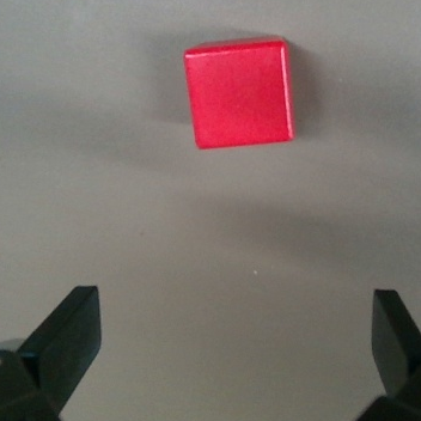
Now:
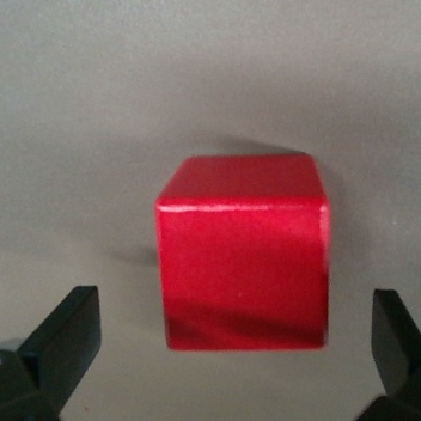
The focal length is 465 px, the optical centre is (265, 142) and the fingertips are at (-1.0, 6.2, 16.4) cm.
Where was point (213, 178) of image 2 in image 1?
[217, 44]
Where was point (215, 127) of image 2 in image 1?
[216, 18]
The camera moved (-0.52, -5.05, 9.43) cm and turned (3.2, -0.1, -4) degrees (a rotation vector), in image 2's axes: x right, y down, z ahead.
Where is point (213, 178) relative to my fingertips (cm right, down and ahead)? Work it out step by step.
Match in image 1: (217, 44)
Lens distortion: small
With the camera's turn undone = (217, 44) rotated by (-3.2, 0.1, 4) degrees = (224, 68)
Disparity in y = 68 − 178 = -110 px
Pixels from centre = 68 − 142 = -74 px
Depth = (focal length × move down − pixels from centre × move ahead) ÷ disparity = (465 × (-5.05) − (-74) × 9.43) ÷ (-110) = (-2348.25 − (-697.82)) ÷ (-110) = -1650.43 ÷ (-110) = 15.0 cm
Right of the camera = (x − centre x) × depth ÷ focal length = (213 − 265) × 15.0 ÷ 465 = -1.7 cm
Down from the camera = (y − centre y) × depth ÷ focal length = (178 − 142) × 15.0 ÷ 465 = 1.2 cm
From the fingertips = (right, down, depth) − fingertips = (-1.7, 1.2, 15.0) − (-1.0, 6.2, 16.4) = (-0.7, -5.0, -1.4) cm
If I closed now, would that point be between the fingertips? no
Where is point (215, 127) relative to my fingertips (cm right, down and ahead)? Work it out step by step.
Match in image 1: (216, 18)
Lens distortion: small
With the camera's turn undone = (216, 18) rotated by (-3.2, 0.1, 4) degrees = (225, 42)
Disparity in y = 42 − 127 = -85 px
Pixels from centre = 42 − 142 = -100 px
Depth = (focal length × move down − pixels from centre × move ahead) ÷ disparity = (465 × (-5.05) − (-100) × 9.43) ÷ (-85) = (-2348.25 − (-943)) ÷ (-85) = -1405.25 ÷ (-85) = 16.5 cm
Right of the camera = (x − centre x) × depth ÷ focal length = (215 − 265) × 16.5 ÷ 465 = -1.8 cm
Down from the camera = (y − centre y) × depth ÷ focal length = (127 − 142) × 16.5 ÷ 465 = -0.5 cm
From the fingertips = (right, down, depth) − fingertips = (-1.8, -0.5, 16.5) − (-1.0, 6.2, 16.4) = (-0.8, -6.7, 0.1) cm
If I closed now, would that point be between the fingertips? no
